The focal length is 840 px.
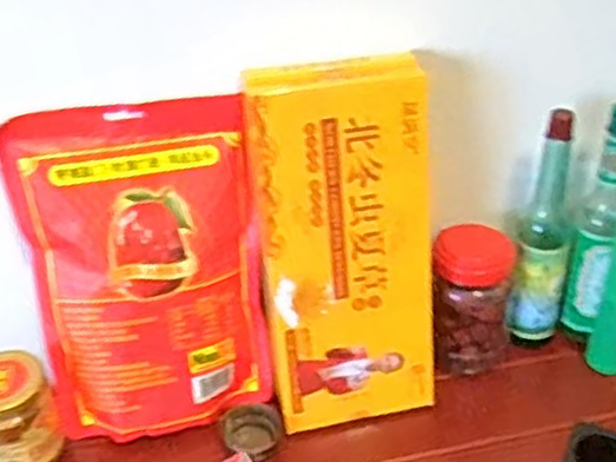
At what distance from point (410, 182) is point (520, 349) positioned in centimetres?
25.8

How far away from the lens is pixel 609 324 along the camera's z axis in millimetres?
739

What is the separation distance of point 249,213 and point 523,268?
0.818ft

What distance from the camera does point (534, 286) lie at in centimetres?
74.5

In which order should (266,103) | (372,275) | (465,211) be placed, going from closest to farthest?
(266,103) → (372,275) → (465,211)

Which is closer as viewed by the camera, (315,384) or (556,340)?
(315,384)

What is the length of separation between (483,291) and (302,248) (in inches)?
6.84

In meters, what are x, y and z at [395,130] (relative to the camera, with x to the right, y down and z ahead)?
(0.065, -0.075, 0.623)

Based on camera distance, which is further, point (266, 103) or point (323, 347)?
point (323, 347)

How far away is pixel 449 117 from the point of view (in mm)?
719

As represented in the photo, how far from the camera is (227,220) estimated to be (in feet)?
2.253

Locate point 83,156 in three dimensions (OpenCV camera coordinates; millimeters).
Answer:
(-170, -57, 641)

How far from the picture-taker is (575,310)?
30.62 inches

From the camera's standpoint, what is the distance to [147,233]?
66.0 centimetres

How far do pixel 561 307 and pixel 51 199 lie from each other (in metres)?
0.453

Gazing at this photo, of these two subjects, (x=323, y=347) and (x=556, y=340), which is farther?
(x=556, y=340)

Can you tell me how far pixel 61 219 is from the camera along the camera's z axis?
0.647m

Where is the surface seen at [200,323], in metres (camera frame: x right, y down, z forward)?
(-0.087, 0.076, 0.687)

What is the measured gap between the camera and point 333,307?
26.57 inches

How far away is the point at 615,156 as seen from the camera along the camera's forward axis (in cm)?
68.7

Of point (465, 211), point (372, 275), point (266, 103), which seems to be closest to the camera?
point (266, 103)

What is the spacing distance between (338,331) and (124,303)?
0.173m

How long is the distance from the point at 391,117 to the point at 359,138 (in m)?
0.028
